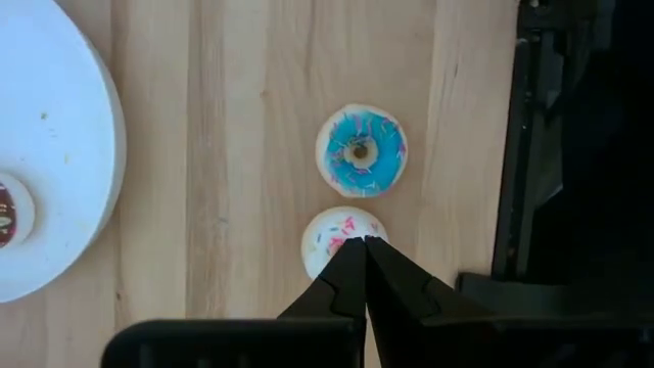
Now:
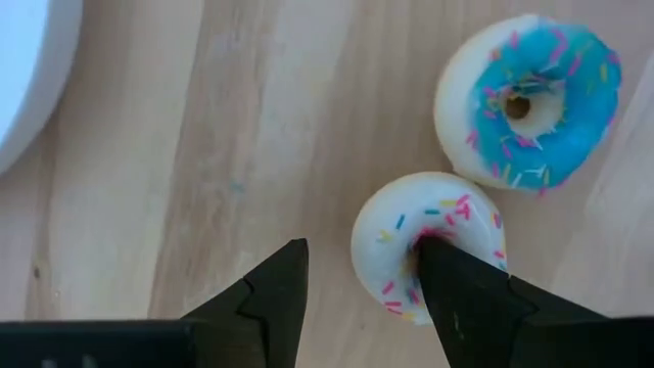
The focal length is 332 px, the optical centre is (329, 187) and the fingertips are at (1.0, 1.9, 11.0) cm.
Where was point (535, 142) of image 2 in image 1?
[368, 170]
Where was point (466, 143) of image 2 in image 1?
[332, 180]
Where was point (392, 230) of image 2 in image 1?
[316, 243]
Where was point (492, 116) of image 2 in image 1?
[338, 164]
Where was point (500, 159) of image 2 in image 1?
[351, 184]
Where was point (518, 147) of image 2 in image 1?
[358, 175]
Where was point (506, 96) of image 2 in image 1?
[349, 149]
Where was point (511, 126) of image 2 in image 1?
[354, 164]
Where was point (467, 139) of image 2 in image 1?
[331, 178]
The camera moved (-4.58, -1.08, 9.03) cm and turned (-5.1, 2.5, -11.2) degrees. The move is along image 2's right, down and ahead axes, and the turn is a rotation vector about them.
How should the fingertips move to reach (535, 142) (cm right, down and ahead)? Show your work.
Match in image 1: (368, 170)
Lens distortion: small
Corrected for the turn = (368, 170) rotated by (5.1, -2.5, 11.2) degrees = (359, 147)
Disparity in x = 359 - 535 = -176 px
Pixels from centre = 359 - 329 = 30 px
Depth = (focal length * move right - pixels from centre * move ahead) / disparity = (332 * (-4.58) - 30 * 9.03) / (-176) = (-1520.56 - 270.9) / (-176) = -1791.46 / (-176) = 10.2 cm
Right of the camera = (x - centre x) * depth / focal length = (535 - 329) * 10.2 / 332 = 6.3 cm
Down from the camera = (y - centre y) * depth / focal length = (142 - 187) * 10.2 / 332 = -1.4 cm
Offset = (right, down, depth) - fingertips = (6.3, -1.4, 10.2) - (1.0, 1.9, 11.0) = (5.3, -3.3, -0.8) cm
Between the fingers? no
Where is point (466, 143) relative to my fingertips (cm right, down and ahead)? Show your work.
Match in image 1: (332, 180)
Lens distortion: small
Corrected for the turn = (332, 180) rotated by (5.1, -2.5, 11.2) degrees = (322, 150)
Disparity in x = 322 - 466 = -144 px
Pixels from centre = 322 - 329 = -7 px
Depth = (focal length * move right - pixels from centre * move ahead) / disparity = (332 * (-4.58) - (-7) * 9.03) / (-144) = (-1520.56 - (-63.21)) / (-144) = -1457.35 / (-144) = 10.1 cm
Right of the camera = (x - centre x) * depth / focal length = (466 - 329) * 10.1 / 332 = 4.2 cm
Down from the camera = (y - centre y) * depth / focal length = (143 - 187) * 10.1 / 332 = -1.3 cm
Offset = (right, down, depth) - fingertips = (4.2, -1.3, 10.1) - (1.0, 1.9, 11.0) = (3.2, -3.2, -0.9) cm
Between the fingers? no
